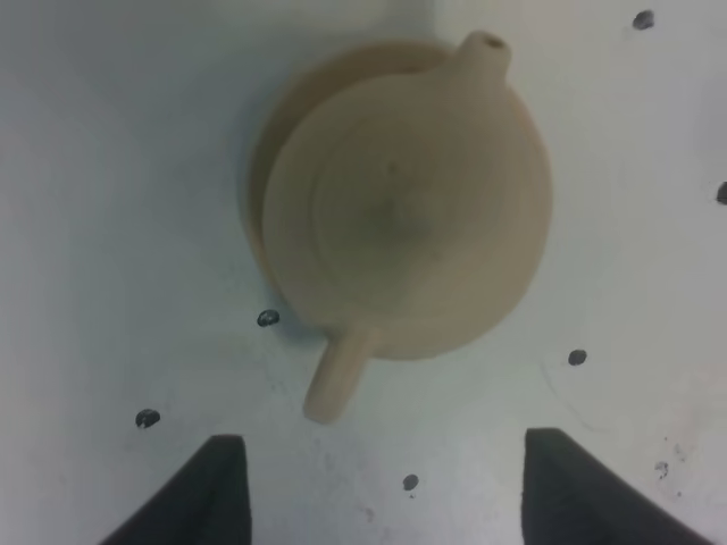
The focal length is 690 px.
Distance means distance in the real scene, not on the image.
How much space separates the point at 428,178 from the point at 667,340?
0.468 ft

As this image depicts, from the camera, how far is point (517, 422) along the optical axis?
0.294 metres

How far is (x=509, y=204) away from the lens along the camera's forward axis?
8.82 inches

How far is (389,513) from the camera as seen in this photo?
29.6 centimetres

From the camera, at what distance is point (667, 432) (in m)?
0.298

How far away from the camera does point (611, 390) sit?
294 mm

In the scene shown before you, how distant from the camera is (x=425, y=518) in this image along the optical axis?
29.9 centimetres

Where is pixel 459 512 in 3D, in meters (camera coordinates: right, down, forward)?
(0.042, 0.105, 0.300)

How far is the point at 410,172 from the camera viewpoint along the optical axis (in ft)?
0.705

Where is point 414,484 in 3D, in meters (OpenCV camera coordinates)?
(0.022, 0.091, 0.296)

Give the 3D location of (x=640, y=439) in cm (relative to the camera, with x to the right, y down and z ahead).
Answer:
(11.8, 7.3, 29.8)

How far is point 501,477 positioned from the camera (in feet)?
0.984

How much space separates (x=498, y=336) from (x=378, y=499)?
0.086 m

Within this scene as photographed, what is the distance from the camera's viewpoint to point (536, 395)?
293 mm
